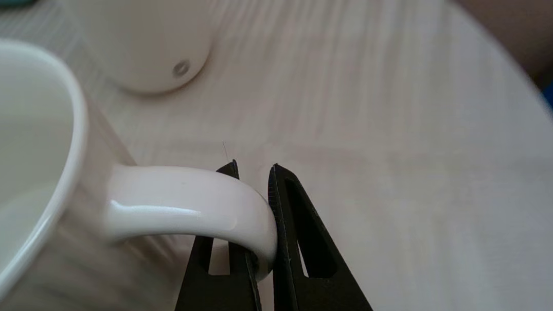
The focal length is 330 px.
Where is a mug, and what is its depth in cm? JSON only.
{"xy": [146, 35], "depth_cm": 15.9}
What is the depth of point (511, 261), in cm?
13.6
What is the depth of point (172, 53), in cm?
17.7
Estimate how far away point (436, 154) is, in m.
0.16
